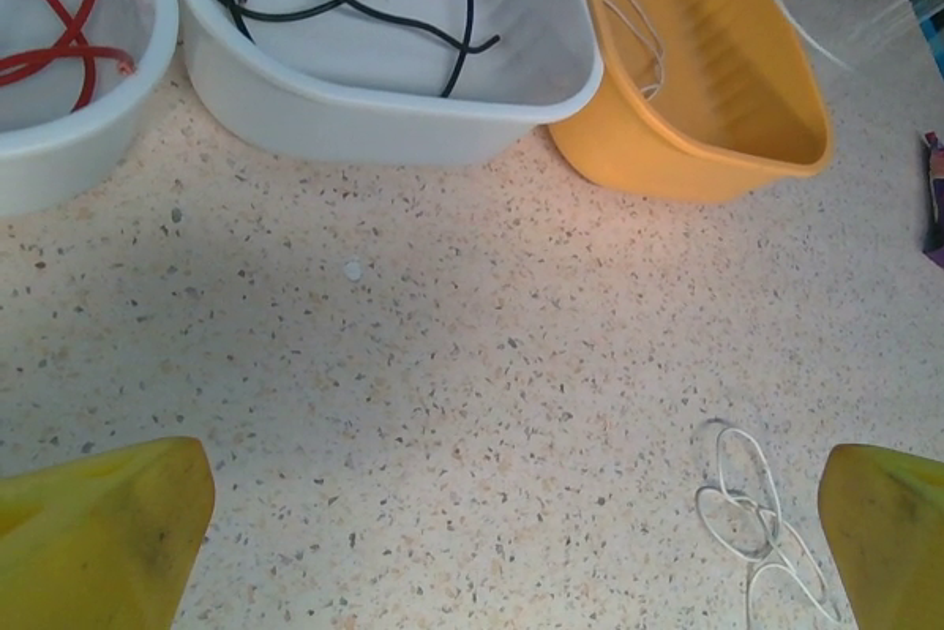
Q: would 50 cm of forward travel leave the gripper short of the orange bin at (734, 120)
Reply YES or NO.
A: NO
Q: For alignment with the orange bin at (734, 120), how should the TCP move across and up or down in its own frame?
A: right: 13.5 cm, down: 2.8 cm
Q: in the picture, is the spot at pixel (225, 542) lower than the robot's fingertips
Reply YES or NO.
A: YES
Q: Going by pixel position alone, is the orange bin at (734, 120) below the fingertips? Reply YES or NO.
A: NO
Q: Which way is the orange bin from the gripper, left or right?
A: right
